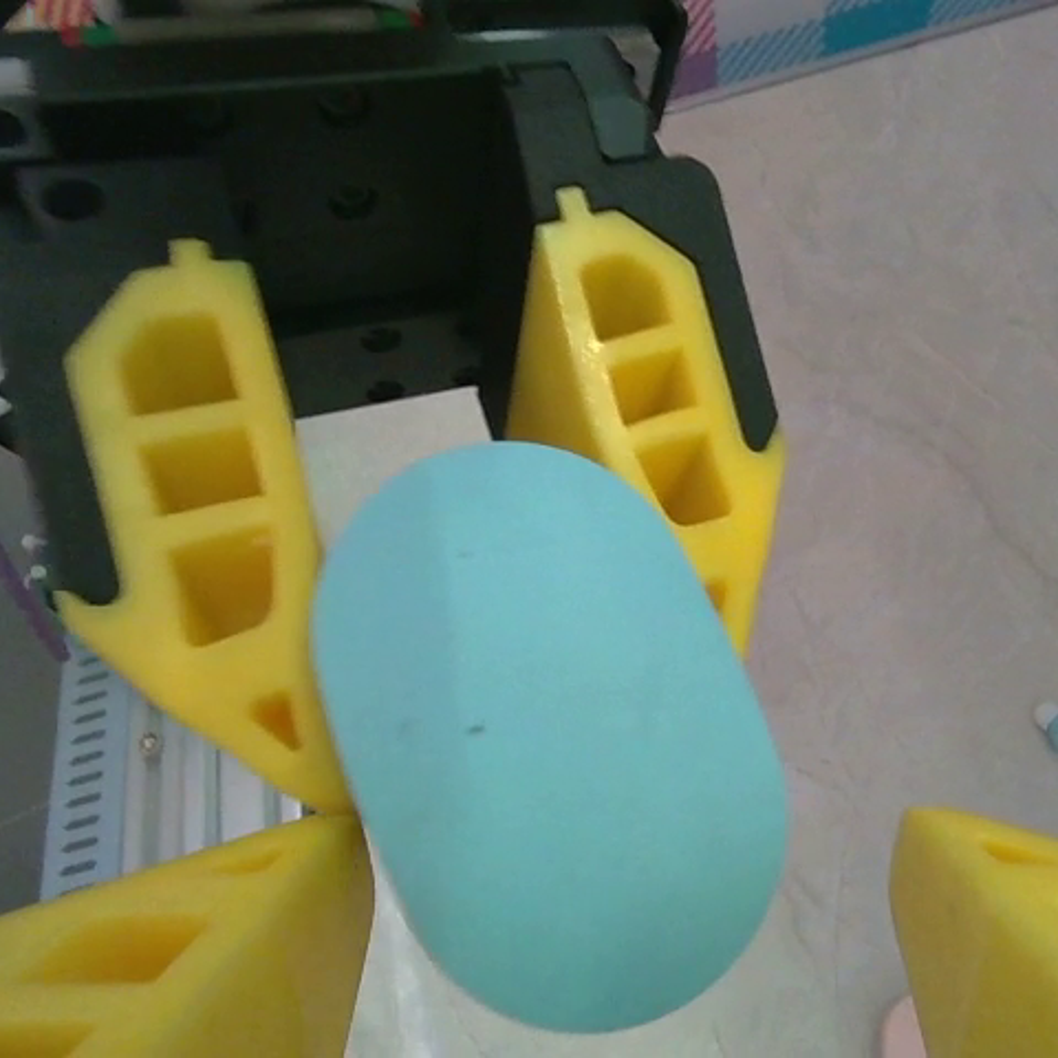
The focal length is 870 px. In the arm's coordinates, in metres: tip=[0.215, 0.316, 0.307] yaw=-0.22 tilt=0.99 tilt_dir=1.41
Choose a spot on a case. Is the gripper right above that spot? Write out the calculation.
Case: at (549, 741)
Spot straight below the gripper: (629, 858)
Offset right in the picture ≈ -0.006 m
Offset up in the picture ≈ 0.008 m
Picture right, in the arm's axes = (cos(yaw), sin(yaw)) = (cos(-0.22), sin(-0.22)) = (0.976, -0.218)
Picture up, in the arm's axes = (-sin(yaw), cos(yaw)) = (0.218, 0.976)
Move = offset right × picture right + offset up × picture up = -0.006 × (0.976, -0.218) + 0.008 × (0.218, 0.976) = (-0.004, 0.009) m
Goal = tip + move = (0.215, 0.316) + (-0.004, 0.009) = (0.211, 0.325) m
Length of the move = √((-0.004)² + 0.009²) = 0.010 m
Lined up (within 0.02 m)? 0.010 < 0.02, so yes
